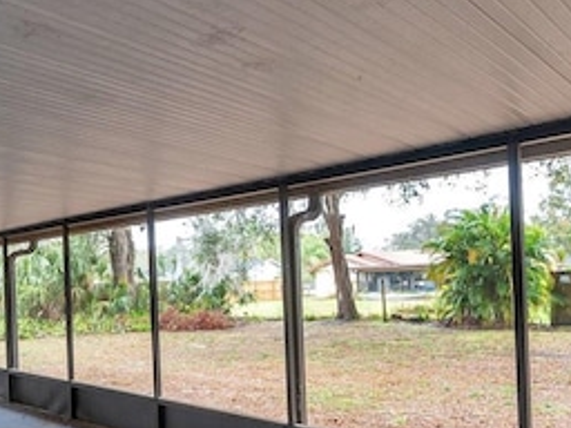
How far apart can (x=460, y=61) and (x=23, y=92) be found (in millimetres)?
1831

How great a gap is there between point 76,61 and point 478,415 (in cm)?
457

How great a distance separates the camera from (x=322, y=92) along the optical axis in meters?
2.81

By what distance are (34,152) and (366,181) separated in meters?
2.21

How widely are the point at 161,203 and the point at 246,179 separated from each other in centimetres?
126

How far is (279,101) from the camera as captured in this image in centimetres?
292

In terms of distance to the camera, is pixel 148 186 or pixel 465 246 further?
pixel 465 246

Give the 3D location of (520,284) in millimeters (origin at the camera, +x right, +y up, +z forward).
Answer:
(1321, -415, 3505)

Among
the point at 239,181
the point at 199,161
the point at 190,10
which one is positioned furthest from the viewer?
the point at 239,181

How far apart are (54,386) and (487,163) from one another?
5568 millimetres

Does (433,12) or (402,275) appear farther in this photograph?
(402,275)

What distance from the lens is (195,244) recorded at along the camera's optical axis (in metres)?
12.2

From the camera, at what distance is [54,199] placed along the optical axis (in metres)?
5.46

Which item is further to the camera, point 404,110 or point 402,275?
point 402,275

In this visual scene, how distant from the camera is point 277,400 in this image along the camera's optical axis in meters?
6.38

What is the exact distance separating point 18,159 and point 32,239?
152 inches

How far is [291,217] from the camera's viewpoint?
4.65 meters

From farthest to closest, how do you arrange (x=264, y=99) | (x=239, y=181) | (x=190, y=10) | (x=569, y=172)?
(x=569, y=172)
(x=239, y=181)
(x=264, y=99)
(x=190, y=10)

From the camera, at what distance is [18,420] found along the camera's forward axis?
649 centimetres

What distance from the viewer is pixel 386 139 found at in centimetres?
367

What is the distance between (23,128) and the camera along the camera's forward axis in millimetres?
3157

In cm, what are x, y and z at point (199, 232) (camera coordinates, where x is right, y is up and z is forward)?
(-180, -42, 1219)

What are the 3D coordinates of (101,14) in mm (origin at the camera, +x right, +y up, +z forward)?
(-583, 615, 1919)
